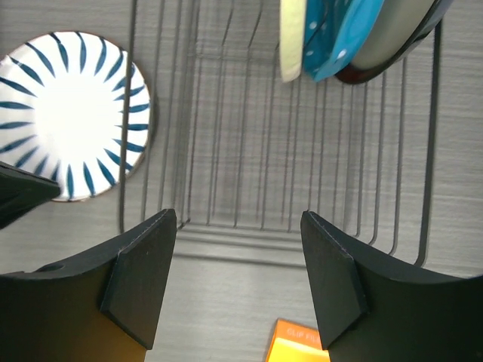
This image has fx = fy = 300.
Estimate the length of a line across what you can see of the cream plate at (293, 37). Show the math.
Real size ≈ 1.8 cm
Edges: (279, 41), (303, 41)
Size in the image = 303 - 279 = 24 px
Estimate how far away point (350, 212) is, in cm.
34.7
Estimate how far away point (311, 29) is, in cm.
33.1
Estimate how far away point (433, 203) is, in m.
0.346
